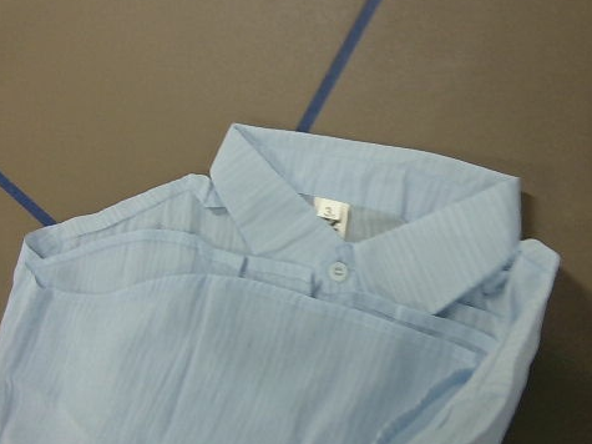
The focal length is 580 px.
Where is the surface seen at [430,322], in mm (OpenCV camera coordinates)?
(77, 57, 325)

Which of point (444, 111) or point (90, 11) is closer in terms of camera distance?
point (444, 111)

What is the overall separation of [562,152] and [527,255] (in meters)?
0.061

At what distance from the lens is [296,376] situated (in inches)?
14.33

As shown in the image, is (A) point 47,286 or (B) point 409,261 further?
(A) point 47,286

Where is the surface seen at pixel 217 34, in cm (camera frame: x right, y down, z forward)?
(-5.8, -13.9, 43.2)

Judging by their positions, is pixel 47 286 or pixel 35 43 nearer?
pixel 47 286

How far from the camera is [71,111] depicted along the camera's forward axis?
498 millimetres

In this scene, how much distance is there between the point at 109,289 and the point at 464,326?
269mm

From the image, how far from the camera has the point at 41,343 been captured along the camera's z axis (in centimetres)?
47.2

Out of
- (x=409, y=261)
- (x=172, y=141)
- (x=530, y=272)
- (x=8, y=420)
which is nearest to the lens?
(x=530, y=272)

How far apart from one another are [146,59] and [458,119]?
0.846ft

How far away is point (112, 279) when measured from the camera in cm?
44.8

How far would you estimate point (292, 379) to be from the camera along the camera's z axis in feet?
1.198

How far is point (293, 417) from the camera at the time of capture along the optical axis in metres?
0.361

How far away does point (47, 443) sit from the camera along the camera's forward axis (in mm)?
455

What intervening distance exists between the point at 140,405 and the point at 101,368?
1.80 inches

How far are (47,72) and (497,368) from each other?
0.458m

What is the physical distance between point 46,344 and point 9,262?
8.8 centimetres

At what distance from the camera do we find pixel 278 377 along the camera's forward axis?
0.370m

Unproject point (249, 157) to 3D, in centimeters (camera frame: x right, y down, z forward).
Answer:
(-3.1, -4.4, 39.6)

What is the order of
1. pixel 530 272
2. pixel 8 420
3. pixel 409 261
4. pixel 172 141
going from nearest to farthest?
pixel 530 272 < pixel 409 261 < pixel 172 141 < pixel 8 420

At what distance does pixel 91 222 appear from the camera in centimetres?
46.6
